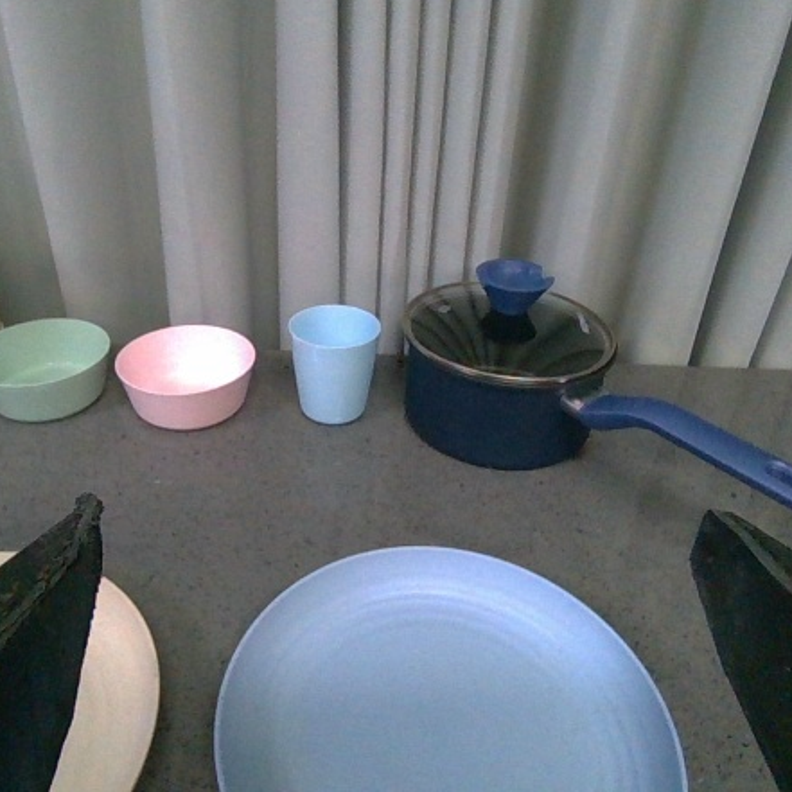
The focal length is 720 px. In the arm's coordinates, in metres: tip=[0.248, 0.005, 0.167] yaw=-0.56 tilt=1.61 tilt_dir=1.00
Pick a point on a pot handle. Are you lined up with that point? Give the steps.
Pot handle: at (760, 469)
Where the gripper would land, going straight down: below the picture
Gap right in the picture ≈ 0.239 m
Gap up in the picture ≈ 0.263 m
Picture right, in the arm's axes = (cos(yaw), sin(yaw)) = (cos(-0.56), sin(-0.56)) = (0.847, -0.531)
Picture up, in the arm's axes = (-sin(yaw), cos(yaw)) = (0.531, 0.847)
Move = gap right × picture right + gap up × picture up = 0.239 × (0.847, -0.531) + 0.263 × (0.531, 0.847) = (0.342, 0.096) m
New position = tip + move = (0.248, 0.005) + (0.342, 0.096) = (0.590, 0.101) m
Length of the move = √(0.342² + 0.096²) = 0.355 m
Lined up (within 0.02 m)? 0.355 ≥ 0.02, so no
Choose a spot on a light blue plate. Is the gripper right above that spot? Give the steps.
Light blue plate: at (410, 667)
Where the gripper would land, going straight down: below the picture
Gap right in the picture ≈ 0.030 m
Gap up in the picture ≈ 0.193 m
Picture right, in the arm's axes = (cos(yaw), sin(yaw)) = (cos(-0.56), sin(-0.56)) = (0.847, -0.531)
Picture up, in the arm's axes = (-sin(yaw), cos(yaw)) = (0.531, 0.847)
Move = gap right × picture right + gap up × picture up = 0.030 × (0.847, -0.531) + 0.193 × (0.531, 0.847) = (0.128, 0.148) m
New position = tip + move = (0.248, 0.005) + (0.128, 0.148) = (0.376, 0.153) m
Length of the move = √(0.128² + 0.148²) = 0.196 m
Lined up (within 0.02 m)? 0.196 ≥ 0.02, so no
